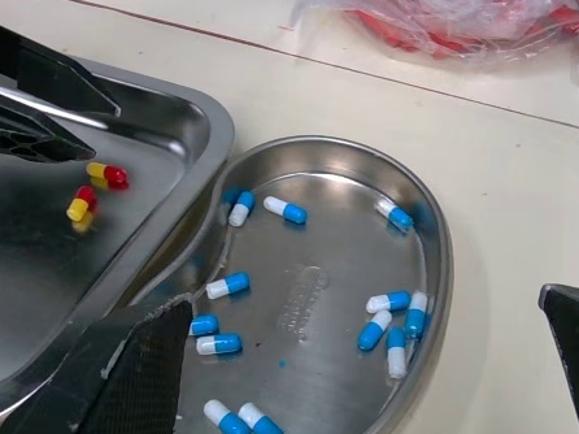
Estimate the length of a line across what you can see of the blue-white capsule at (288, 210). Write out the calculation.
Physical size ≈ 2.3 cm
Endpoints: (264, 199), (305, 218)
Apparent size = √((305 − 264)² + (218 − 199)²) = 45 px
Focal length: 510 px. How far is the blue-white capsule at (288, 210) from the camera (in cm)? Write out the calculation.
Depth = focal length × physical size / apparent size = 510 × 2.3 / 45 = 26.1 cm
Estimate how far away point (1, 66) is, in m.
0.27
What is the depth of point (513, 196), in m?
0.27
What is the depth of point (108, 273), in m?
0.20
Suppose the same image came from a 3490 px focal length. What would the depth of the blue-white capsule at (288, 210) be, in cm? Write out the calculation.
Depth = focal length × physical size / apparent size = 3490 × 2.3 / 45 = 178.4 cm
